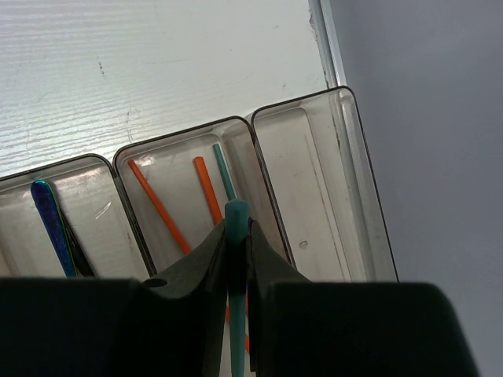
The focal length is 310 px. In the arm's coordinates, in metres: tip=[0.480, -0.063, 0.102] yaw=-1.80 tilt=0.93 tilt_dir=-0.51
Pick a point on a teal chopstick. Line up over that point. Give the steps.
Teal chopstick: pixel (236, 214)
Spot straight below the gripper: (202, 213)
Offset right in the picture ≈ -0.010 m (measured parallel to the ground, though from here the point appears right of the landing spot)
Offset up in the picture ≈ 0.009 m
Picture right, in the arm's axes = (cos(yaw), sin(yaw)) = (cos(-1.80), sin(-1.80)) = (-0.227, -0.974)
Picture up, in the arm's axes = (-sin(yaw), cos(yaw)) = (0.974, -0.227)
Move = offset right × picture right + offset up × picture up = -0.010 × (-0.227, -0.974) + 0.009 × (0.974, -0.227) = (0.011, 0.008) m
Target = tip + move = (0.480, -0.063) + (0.011, 0.008) = (0.491, -0.055) m
Distance to move = √(0.011² + 0.008²) = 0.014 m
Lined up before the move (within 0.02 m)? 0.014 < 0.02, so yes
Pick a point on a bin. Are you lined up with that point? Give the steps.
Bin: pixel (259, 169)
Spot straight below the gripper: (202, 213)
Offset right in the picture ≈ 0.045 m
Offset up in the picture ≈ 0.034 m
Picture right, in the arm's axes = (cos(yaw), sin(yaw)) = (cos(-1.80), sin(-1.80)) = (-0.227, -0.974)
Picture up, in the arm's axes = (-sin(yaw), cos(yaw)) = (0.974, -0.227)
Move = offset right × picture right + offset up × picture up = 0.045 × (-0.227, -0.974) + 0.034 × (0.974, -0.227) = (0.023, -0.052) m
Target = tip + move = (0.480, -0.063) + (0.023, -0.052) = (0.503, -0.115) m
Distance to move = √(0.023² + (-0.052)²) = 0.057 m
Lined up (within 0.02 m)? 0.057 ≥ 0.02, so no
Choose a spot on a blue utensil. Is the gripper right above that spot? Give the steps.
Blue utensil: pixel (51, 224)
Spot straight below the gripper: (202, 213)
Offset right in the picture ≈ -0.098 m
Offset up in the picture ≈ -0.004 m
Picture right, in the arm's axes = (cos(yaw), sin(yaw)) = (cos(-1.80), sin(-1.80)) = (-0.227, -0.974)
Picture up, in the arm's axes = (-sin(yaw), cos(yaw)) = (0.974, -0.227)
Move = offset right × picture right + offset up × picture up = -0.098 × (-0.227, -0.974) + (-0.004) × (0.974, -0.227) = (0.018, 0.096) m
Target = tip + move = (0.480, -0.063) + (0.018, 0.096) = (0.498, 0.033) m
Distance to move = √(0.018² + 0.096²) = 0.098 m
Lined up (within 0.02 m)? 0.098 ≥ 0.02, so no
